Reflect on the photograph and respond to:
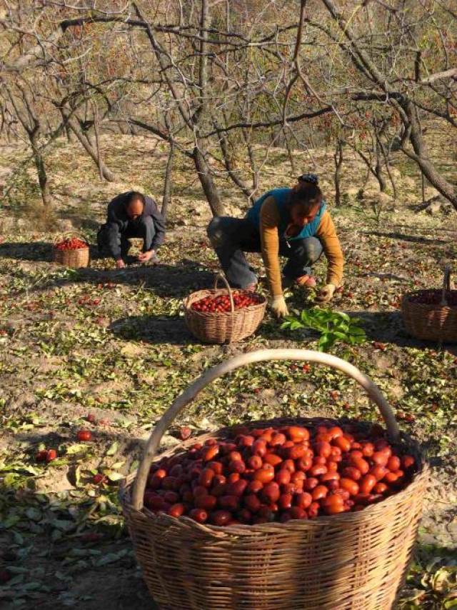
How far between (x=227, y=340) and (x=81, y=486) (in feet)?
6.82

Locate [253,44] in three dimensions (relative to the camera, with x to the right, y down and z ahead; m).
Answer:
(0.15, -1.57, 4.26)

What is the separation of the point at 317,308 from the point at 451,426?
169 centimetres

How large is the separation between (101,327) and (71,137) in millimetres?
15650

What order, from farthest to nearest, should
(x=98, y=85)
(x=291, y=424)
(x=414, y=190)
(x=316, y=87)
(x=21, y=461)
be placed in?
1. (x=414, y=190)
2. (x=316, y=87)
3. (x=98, y=85)
4. (x=21, y=461)
5. (x=291, y=424)

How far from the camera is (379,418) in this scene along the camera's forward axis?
4.22 m

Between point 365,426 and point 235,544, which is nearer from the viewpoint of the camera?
point 235,544

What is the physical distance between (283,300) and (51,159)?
11.1 m

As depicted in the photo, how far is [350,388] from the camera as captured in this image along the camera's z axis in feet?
15.3

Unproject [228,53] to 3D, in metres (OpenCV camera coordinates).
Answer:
(0.00, -3.37, 9.47)

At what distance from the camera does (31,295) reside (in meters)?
7.09

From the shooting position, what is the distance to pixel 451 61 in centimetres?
1076

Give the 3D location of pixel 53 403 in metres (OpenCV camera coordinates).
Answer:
(-1.11, 0.63, 4.46)

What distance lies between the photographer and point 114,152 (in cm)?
1688

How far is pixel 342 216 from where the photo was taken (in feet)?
36.6

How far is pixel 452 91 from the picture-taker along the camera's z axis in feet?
20.9

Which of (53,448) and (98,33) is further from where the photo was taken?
(98,33)

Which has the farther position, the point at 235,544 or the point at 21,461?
the point at 21,461

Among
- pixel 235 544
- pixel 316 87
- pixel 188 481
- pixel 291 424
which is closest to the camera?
pixel 235 544

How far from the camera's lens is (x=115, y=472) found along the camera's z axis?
3.62 metres

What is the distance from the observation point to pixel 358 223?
10406mm

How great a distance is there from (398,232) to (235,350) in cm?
497

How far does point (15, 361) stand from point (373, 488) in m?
3.66
